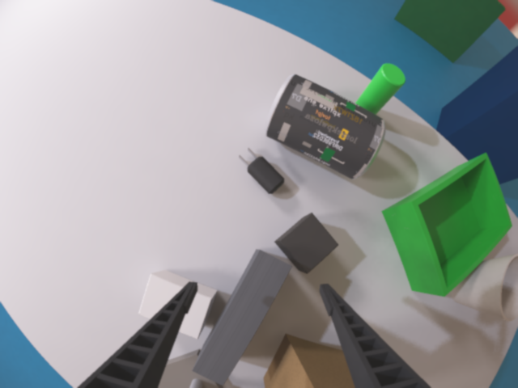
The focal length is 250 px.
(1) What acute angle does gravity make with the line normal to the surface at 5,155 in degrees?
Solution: ~0°
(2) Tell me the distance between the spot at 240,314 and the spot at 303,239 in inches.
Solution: ~3in
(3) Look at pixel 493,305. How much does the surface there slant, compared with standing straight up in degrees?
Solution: ~7°
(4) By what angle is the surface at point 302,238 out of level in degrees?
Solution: ~0°
